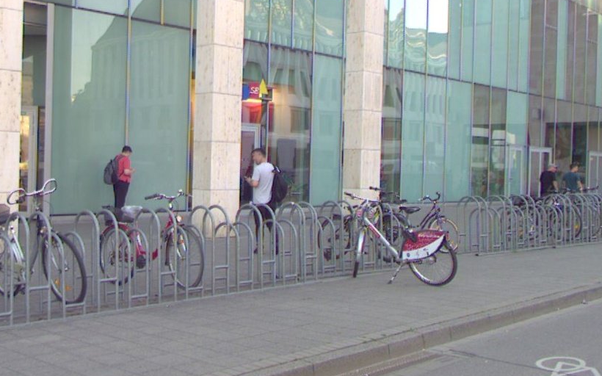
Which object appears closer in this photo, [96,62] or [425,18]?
[96,62]

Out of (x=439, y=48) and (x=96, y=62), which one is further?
(x=439, y=48)

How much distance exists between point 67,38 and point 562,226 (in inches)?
416

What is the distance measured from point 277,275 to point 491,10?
76.1 ft

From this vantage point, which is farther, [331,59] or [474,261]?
[331,59]

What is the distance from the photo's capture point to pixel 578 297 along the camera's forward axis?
934 centimetres

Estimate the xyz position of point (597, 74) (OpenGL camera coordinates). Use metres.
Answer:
(15.91, 6.13, -44.86)

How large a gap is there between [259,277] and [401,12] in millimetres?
17981

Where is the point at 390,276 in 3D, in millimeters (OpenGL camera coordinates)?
(1103, -1099, -10016)

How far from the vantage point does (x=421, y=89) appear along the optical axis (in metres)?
26.5

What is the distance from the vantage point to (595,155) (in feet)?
158

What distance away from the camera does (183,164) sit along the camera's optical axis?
17885 millimetres

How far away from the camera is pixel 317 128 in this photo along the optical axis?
2214 cm

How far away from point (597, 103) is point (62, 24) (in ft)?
120

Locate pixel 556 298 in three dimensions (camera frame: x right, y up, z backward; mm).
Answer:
(2718, -1164, -8916)

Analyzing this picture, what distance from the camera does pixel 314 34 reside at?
71.7 feet

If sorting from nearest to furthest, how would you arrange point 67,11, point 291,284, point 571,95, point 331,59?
point 291,284 → point 67,11 → point 331,59 → point 571,95

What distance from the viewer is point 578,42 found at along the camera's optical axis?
149 ft

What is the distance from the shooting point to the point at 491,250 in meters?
13.6

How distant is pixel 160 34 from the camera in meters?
17.1

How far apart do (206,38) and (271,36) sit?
249 inches

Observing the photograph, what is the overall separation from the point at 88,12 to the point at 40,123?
9.15ft

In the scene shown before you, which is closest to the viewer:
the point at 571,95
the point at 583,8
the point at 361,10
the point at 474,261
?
the point at 474,261
